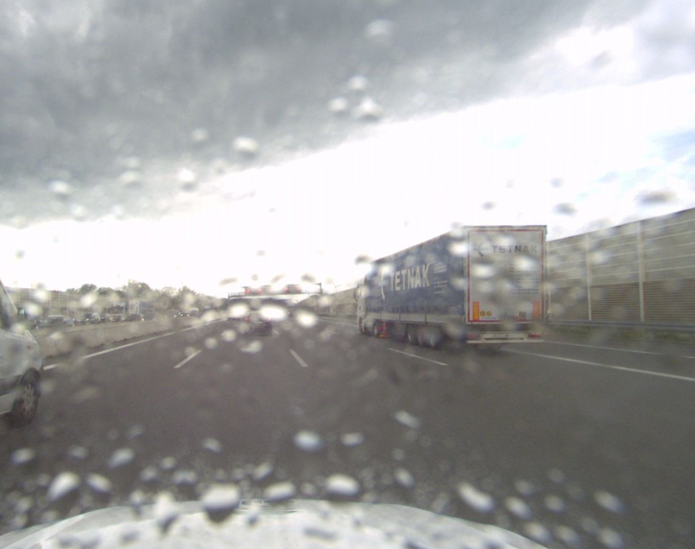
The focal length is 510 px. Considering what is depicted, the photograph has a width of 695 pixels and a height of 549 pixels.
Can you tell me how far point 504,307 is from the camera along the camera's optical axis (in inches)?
564

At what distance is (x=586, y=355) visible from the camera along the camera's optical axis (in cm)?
1734

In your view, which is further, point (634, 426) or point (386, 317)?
point (386, 317)

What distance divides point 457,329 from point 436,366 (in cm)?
440

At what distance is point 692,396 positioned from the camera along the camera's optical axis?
9618 millimetres

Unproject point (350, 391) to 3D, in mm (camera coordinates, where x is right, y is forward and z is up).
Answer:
(-8, 9495, -2107)

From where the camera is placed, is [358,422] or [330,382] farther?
[330,382]

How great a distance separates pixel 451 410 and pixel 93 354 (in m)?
13.6

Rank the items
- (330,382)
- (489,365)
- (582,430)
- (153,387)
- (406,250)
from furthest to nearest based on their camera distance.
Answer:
(406,250) → (489,365) → (330,382) → (153,387) → (582,430)

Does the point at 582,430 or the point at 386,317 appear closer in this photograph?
the point at 582,430

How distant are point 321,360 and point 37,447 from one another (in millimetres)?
10196

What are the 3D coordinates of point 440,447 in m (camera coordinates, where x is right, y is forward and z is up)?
(0.95, 5.79, -1.86)

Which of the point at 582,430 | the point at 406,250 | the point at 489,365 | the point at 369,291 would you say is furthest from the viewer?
the point at 369,291

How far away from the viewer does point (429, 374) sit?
12.1 meters

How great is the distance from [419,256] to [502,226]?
6.71 m

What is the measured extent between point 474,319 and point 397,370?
13.8 feet

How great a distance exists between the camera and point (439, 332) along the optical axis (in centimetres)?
1923

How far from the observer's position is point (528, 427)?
22.6 feet

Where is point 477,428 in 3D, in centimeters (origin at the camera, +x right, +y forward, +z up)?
(154, 674, -189)

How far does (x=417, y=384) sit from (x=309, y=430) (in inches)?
172

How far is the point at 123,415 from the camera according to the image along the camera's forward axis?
22.6ft

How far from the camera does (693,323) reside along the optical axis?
23625 mm

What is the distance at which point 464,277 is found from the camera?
16554 millimetres
